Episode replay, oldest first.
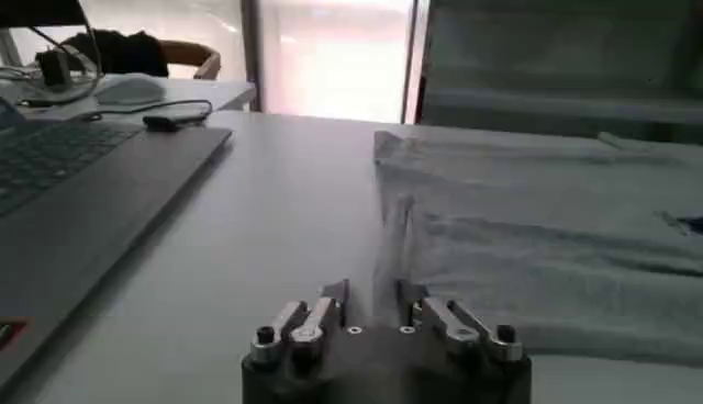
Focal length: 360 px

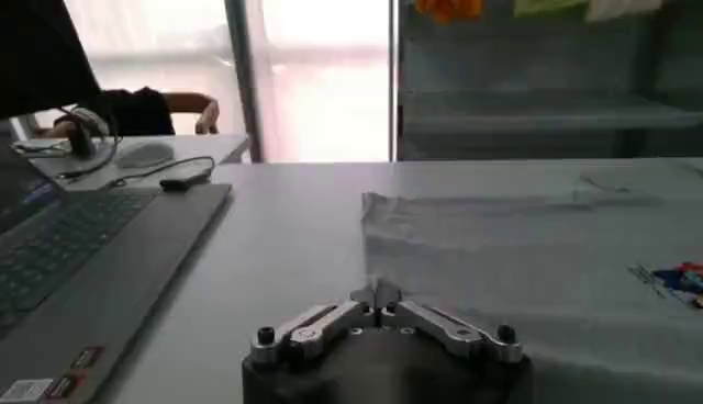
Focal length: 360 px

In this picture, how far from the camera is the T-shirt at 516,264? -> 36.4 centimetres
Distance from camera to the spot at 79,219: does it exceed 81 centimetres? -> No
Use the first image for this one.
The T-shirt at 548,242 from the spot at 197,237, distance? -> 27.3 centimetres
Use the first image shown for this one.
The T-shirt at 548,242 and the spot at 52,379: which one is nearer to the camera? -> The spot at 52,379
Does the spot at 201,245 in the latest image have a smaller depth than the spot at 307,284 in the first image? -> No
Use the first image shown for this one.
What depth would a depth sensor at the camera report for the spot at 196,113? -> 49.9 centimetres
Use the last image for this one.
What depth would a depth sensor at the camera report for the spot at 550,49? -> 135.4 centimetres
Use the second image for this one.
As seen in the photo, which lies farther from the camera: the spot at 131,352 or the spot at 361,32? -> The spot at 361,32
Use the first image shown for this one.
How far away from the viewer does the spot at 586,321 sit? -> 21.1 centimetres
